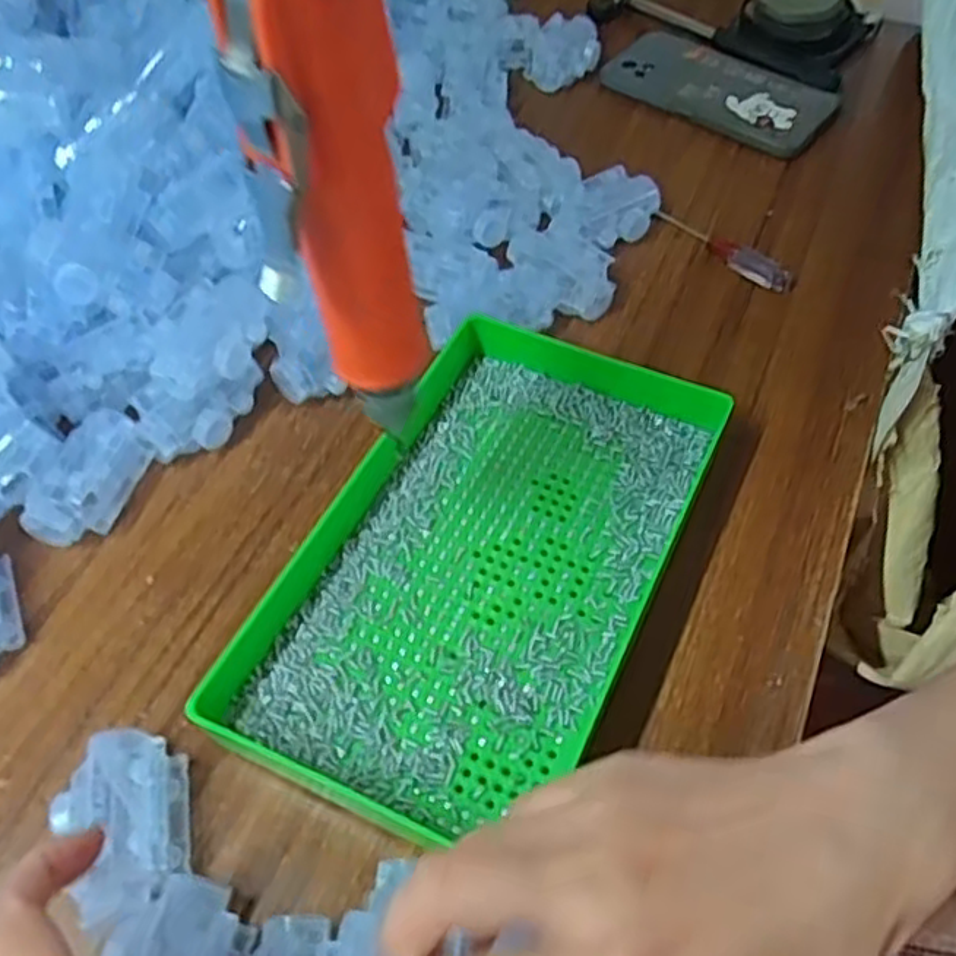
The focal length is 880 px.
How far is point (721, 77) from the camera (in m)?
0.641
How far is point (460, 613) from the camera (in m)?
0.384
